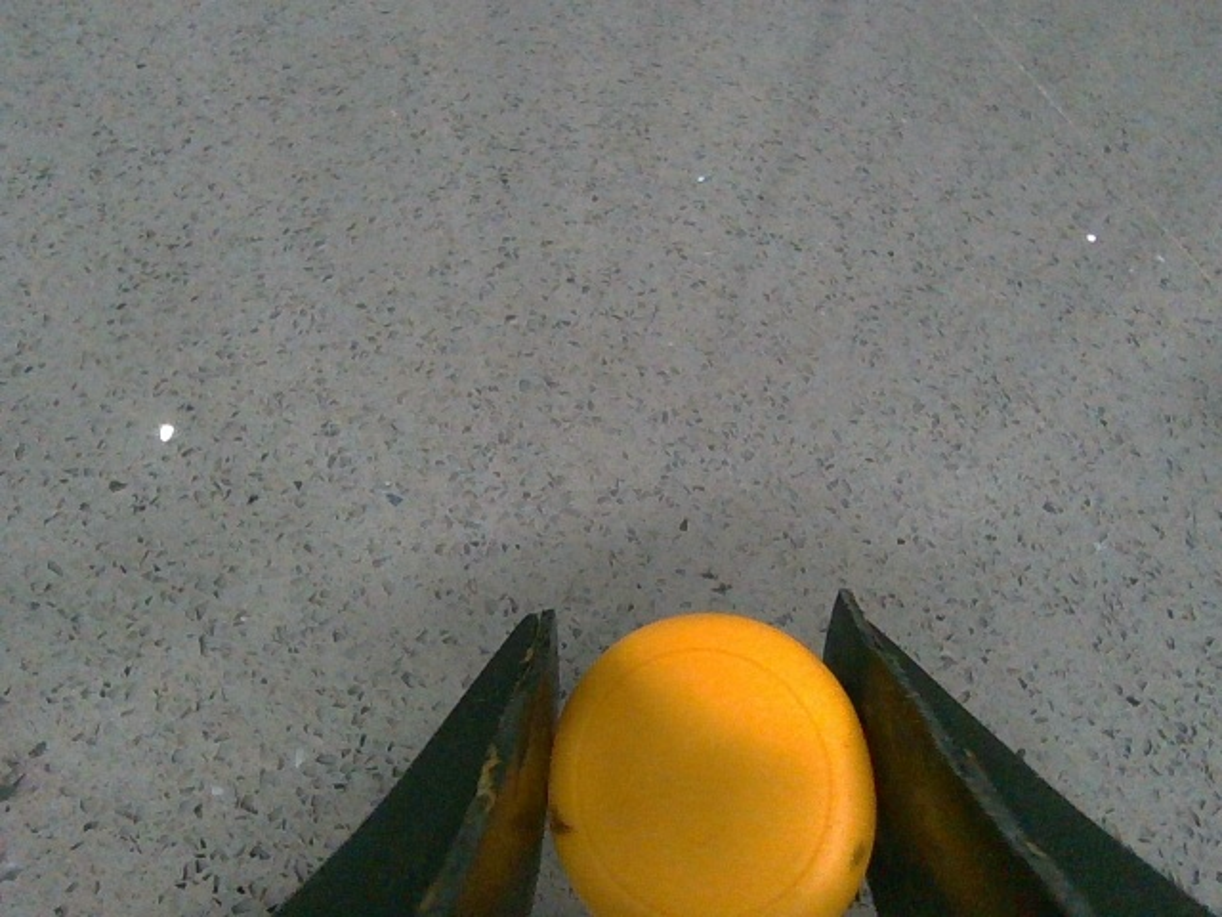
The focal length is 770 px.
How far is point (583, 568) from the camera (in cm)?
17.6
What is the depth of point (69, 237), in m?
0.213
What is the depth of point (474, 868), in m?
0.060
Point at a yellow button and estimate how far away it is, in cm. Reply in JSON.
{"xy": [715, 782], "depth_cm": 7.8}
